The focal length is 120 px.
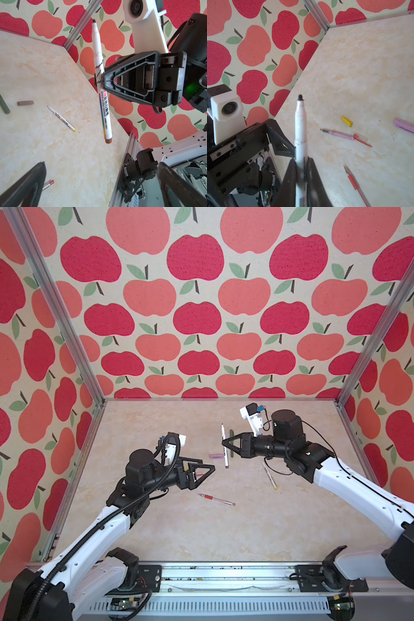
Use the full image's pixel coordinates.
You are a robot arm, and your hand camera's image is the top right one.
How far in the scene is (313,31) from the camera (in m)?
0.702

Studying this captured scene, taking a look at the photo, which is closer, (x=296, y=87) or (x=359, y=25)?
(x=359, y=25)

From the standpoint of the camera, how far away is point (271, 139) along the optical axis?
21.8 centimetres

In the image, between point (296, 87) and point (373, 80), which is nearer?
point (373, 80)

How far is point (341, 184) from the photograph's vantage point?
0.327m

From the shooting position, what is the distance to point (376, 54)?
0.413 metres

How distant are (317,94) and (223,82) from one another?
455 millimetres

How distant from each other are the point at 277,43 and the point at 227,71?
11.19 inches

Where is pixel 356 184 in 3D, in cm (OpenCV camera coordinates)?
(11.4, 18.7, 30.6)

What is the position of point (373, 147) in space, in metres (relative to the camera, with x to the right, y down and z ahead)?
(0.159, 0.104, 0.314)

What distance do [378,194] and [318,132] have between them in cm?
22.2

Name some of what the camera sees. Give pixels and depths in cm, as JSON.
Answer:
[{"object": "lilac plastic pen cap", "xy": [410, 128], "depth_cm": 27.5}]

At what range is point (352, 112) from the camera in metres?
0.385

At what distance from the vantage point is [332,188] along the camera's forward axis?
337mm

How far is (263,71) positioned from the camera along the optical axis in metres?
0.609

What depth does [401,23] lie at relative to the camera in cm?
39.8

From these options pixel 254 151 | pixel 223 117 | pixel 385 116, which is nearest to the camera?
pixel 223 117

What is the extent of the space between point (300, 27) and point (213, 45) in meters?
0.442
